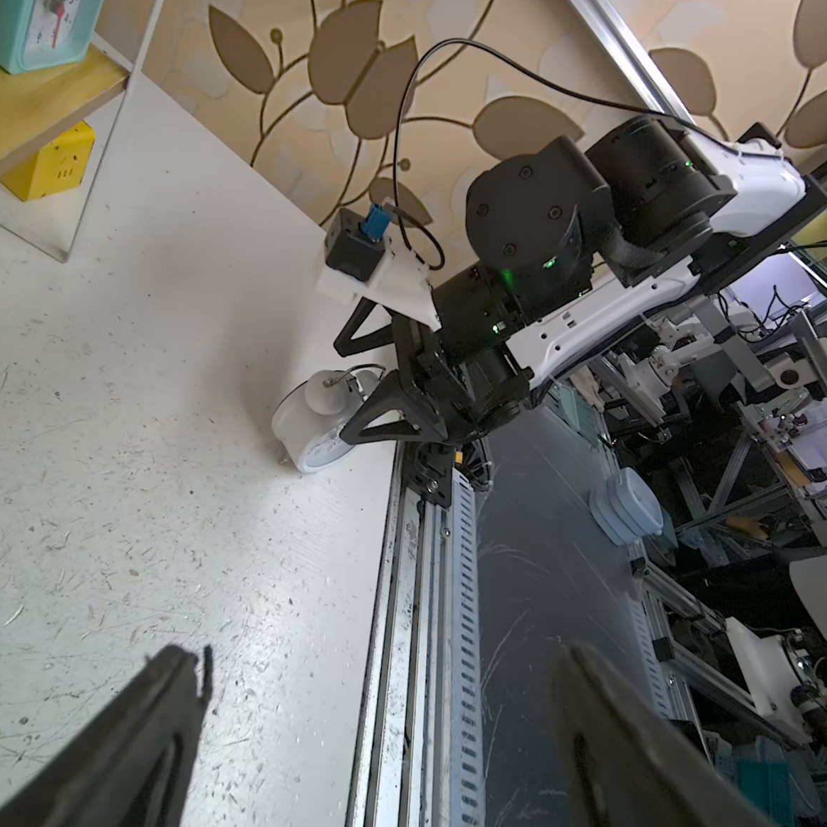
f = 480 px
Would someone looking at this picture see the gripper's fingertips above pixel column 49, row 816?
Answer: Yes.
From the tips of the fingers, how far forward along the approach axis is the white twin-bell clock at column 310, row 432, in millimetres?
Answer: 276 mm.
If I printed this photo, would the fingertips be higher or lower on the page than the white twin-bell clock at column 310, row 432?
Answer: Lower.
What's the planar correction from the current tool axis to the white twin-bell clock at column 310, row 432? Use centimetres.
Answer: Left: 5.7 cm / down: 11.0 cm.
